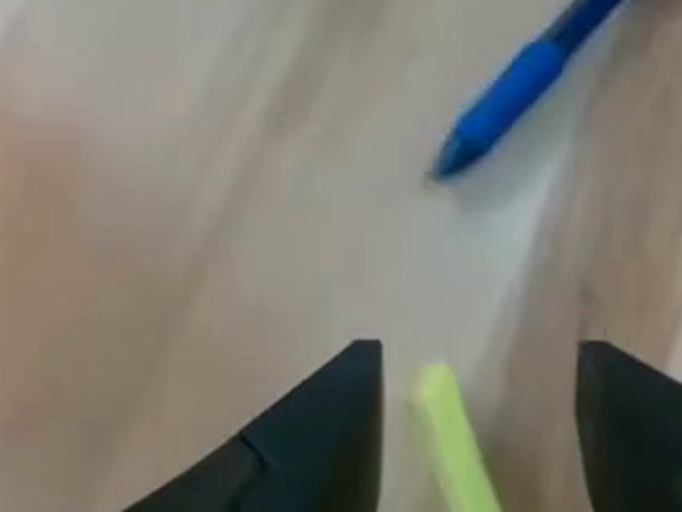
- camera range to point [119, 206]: 19 cm
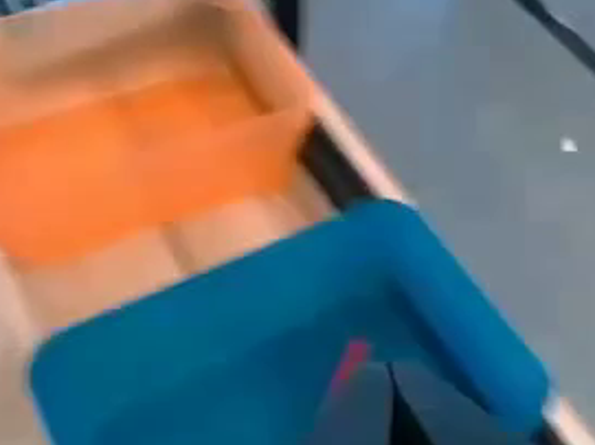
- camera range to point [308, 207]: 42 cm
